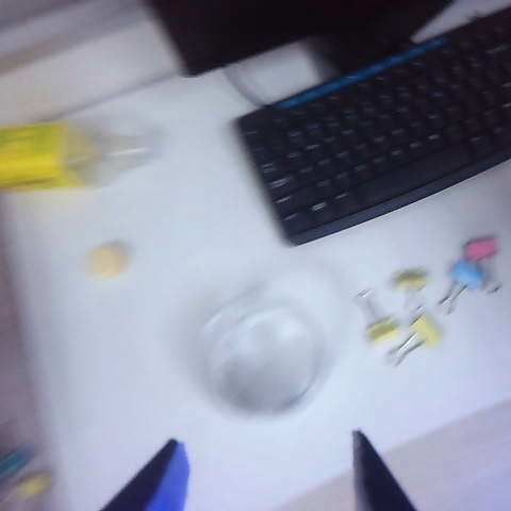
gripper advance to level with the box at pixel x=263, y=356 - 272 mm
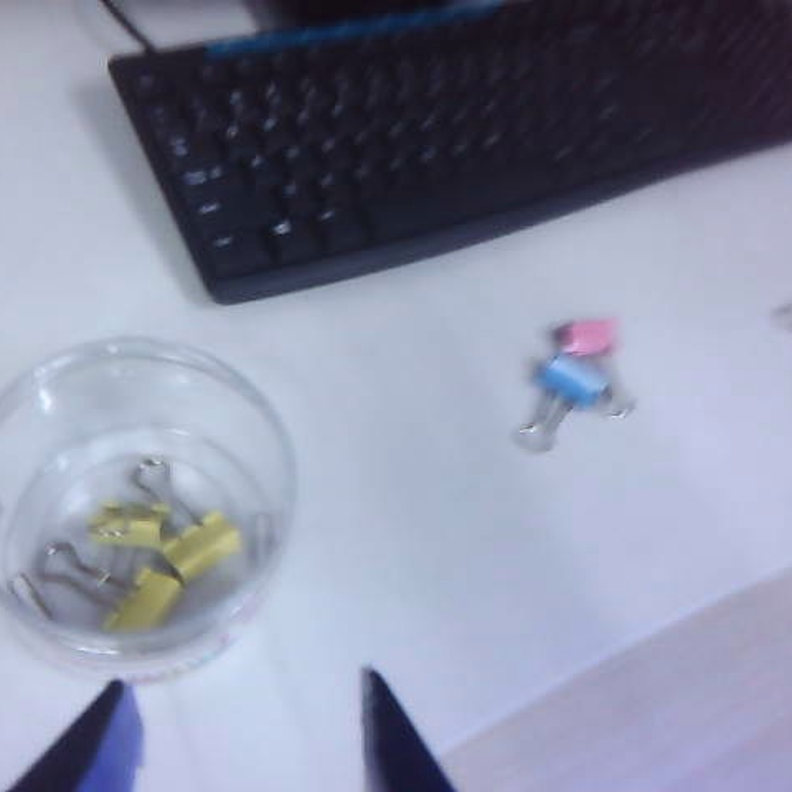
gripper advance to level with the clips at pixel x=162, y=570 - 143 mm
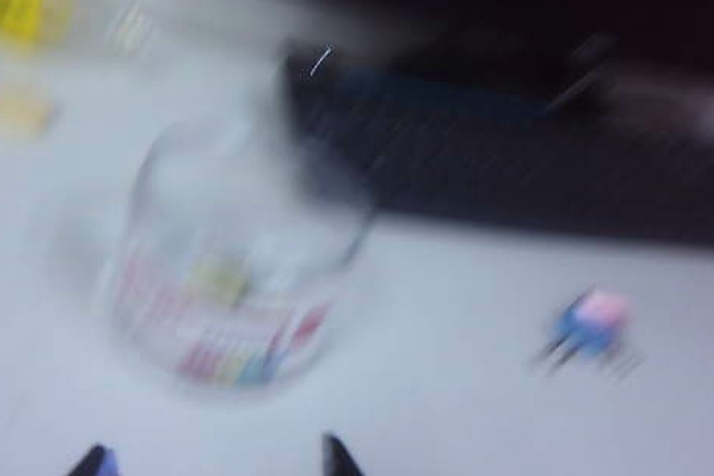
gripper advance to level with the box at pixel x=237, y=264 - 137 mm
